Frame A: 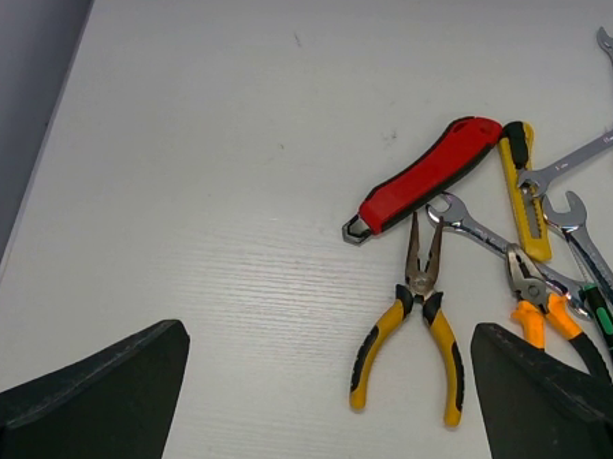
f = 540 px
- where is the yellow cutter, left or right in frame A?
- Right.
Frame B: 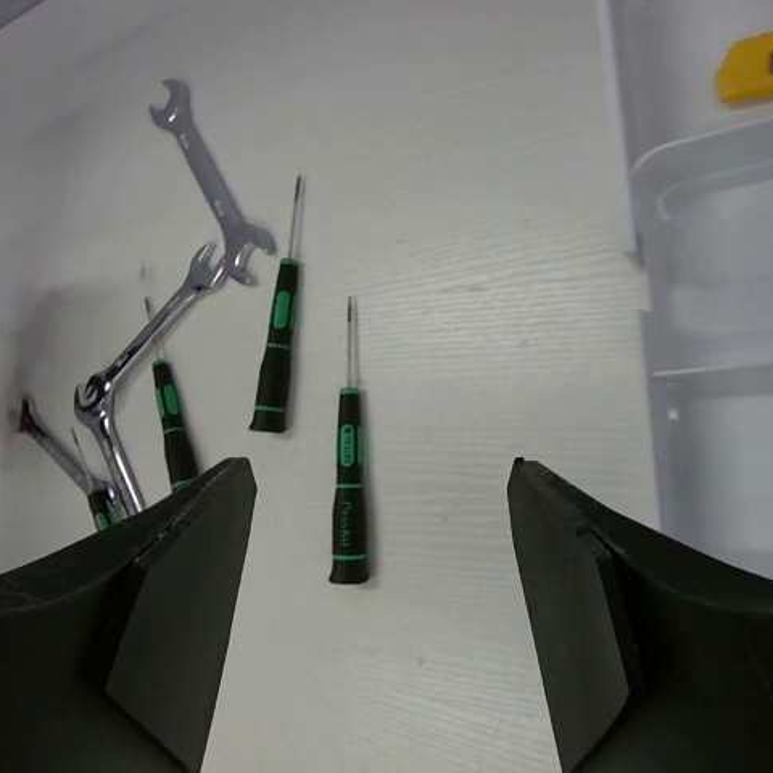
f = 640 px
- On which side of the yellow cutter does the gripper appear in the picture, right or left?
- Left.
